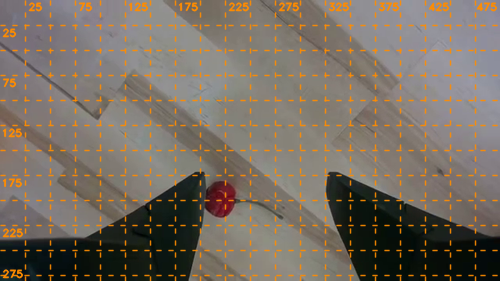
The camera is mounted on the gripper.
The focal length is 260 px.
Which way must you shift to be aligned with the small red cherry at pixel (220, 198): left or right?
left
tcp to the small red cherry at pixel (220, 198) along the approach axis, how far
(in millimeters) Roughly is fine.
approximately 40 millimeters
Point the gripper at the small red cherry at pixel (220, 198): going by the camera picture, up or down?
down
